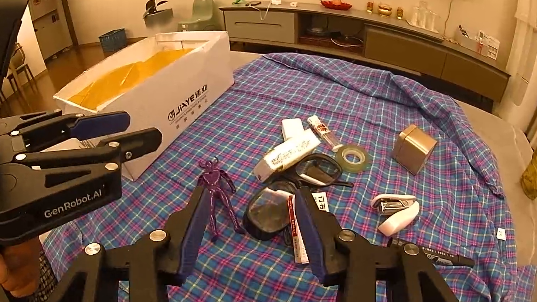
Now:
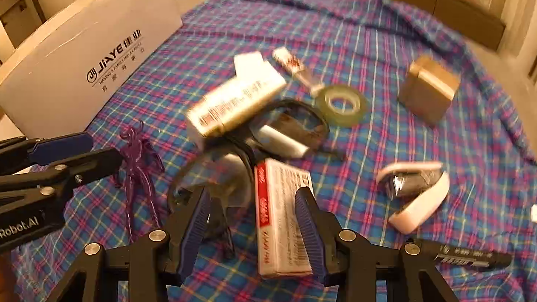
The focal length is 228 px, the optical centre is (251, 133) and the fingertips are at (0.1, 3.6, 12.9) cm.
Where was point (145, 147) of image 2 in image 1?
[221, 175]
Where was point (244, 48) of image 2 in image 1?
[286, 112]
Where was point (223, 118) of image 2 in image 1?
[285, 161]
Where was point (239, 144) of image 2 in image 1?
[290, 178]
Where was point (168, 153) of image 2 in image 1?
[236, 181]
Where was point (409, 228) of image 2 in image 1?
[389, 232]
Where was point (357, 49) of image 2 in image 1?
[367, 117]
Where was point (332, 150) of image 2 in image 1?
[345, 186]
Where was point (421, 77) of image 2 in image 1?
[408, 140]
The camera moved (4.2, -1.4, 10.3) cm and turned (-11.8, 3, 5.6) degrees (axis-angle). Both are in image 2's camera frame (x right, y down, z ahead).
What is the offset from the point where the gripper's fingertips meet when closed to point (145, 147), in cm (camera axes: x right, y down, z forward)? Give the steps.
Match in image 1: (221, 175)
Lens distortion: too large to triangulate
Depth ≈ 18.2 cm
Right of the camera ≈ -9.1 cm
Down from the camera ≈ 1.2 cm
Offset = (right, down, depth) − fingertips = (-9.1, 1.2, 18.2) − (0.1, 3.6, 12.9) = (-9.2, -2.4, 5.3) cm
Between the fingers? no
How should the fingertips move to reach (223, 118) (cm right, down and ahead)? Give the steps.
Match in image 1: (285, 161)
Lens distortion: small
Corrected for the turn = (285, 161) rotated by (11.8, -3, -5.6) degrees = (273, 111)
Shift in x = 273 − 223 = 50 px
Pixels from centre = 273 − 251 = 22 px
Depth = (focal length × move right − pixels from centre × move ahead) ÷ shift = (228 × 4.2 − 22 × 10.3) ÷ 50 = (957.6 − 226.6) ÷ 50 = 731 ÷ 50 = 14.6 cm
Right of the camera = (x − centre x) × depth ÷ focal length = (223 − 251) × 14.6 ÷ 228 = -1.8 cm
Down from the camera = (y − centre y) × depth ÷ focal length = (118 − 133) × 14.6 ÷ 228 = -1.0 cm
Offset = (right, down, depth) − fingertips = (-1.8, -1.0, 14.6) − (0.1, 3.6, 12.9) = (-1.9, -4.6, 1.7) cm
Between the fingers? no
